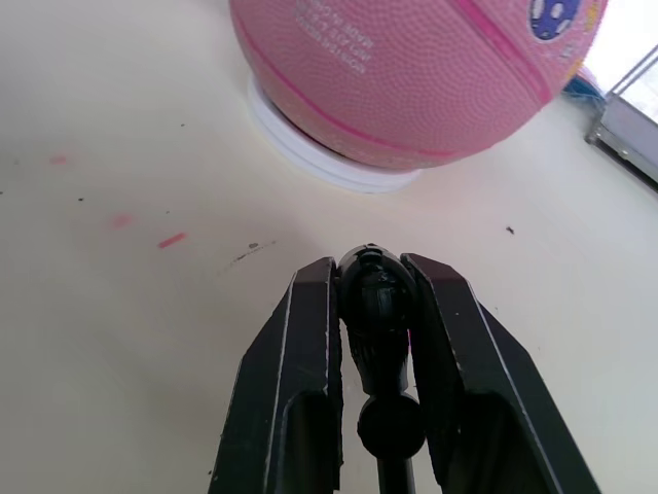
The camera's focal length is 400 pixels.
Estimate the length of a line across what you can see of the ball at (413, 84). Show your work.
Physical size ≈ 13.7 cm
Edges: (261, 84), (564, 84)
Apparent size = 564 - 261 = 303 px
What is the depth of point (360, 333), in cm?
8.4
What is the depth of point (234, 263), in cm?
17.1
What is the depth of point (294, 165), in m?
0.237
